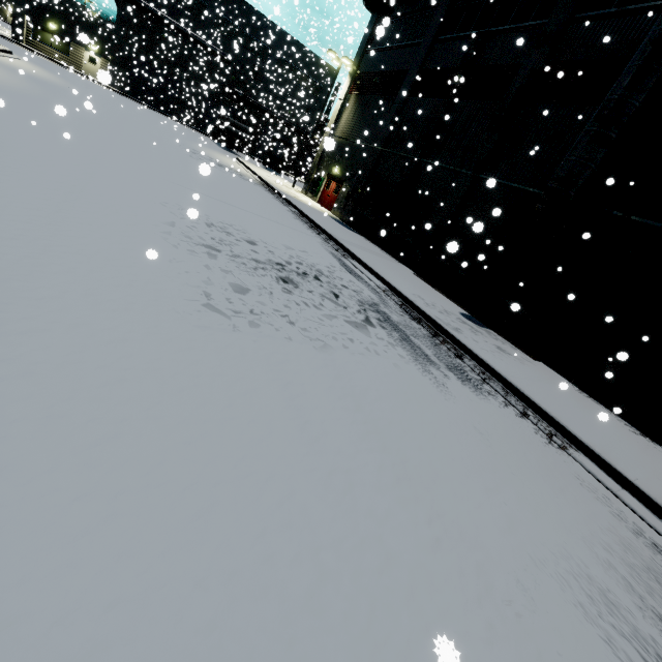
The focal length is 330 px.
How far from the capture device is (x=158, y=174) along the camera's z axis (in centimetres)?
1102

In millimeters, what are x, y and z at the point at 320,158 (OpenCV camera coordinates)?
(-882, -13983, 26875)

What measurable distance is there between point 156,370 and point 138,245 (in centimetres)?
328

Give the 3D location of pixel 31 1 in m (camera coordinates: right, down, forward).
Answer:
(-29.66, -32.63, 32.78)

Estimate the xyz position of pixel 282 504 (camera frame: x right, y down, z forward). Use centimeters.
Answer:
(-38, 137, 262)

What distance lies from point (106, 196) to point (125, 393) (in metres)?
6.05

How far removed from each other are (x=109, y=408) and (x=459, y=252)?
1477 cm

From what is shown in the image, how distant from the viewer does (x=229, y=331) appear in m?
4.50

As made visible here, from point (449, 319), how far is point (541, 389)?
328 cm

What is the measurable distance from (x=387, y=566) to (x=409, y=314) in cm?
774

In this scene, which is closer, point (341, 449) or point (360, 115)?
point (341, 449)

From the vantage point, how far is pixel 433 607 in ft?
8.04

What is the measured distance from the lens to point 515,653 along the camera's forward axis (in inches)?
96.0

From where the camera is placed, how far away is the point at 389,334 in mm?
7379

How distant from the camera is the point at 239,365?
3949mm

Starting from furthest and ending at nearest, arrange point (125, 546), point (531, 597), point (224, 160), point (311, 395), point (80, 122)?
point (224, 160) > point (80, 122) > point (311, 395) > point (531, 597) > point (125, 546)

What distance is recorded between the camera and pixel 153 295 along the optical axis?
4438mm

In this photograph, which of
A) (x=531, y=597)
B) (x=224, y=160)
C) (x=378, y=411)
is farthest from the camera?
(x=224, y=160)

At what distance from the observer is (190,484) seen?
2438mm

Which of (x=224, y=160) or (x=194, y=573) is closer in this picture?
(x=194, y=573)

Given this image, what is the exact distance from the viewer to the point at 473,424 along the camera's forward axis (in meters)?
5.38

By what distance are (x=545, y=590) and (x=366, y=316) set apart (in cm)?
560

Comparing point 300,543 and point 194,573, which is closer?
point 194,573
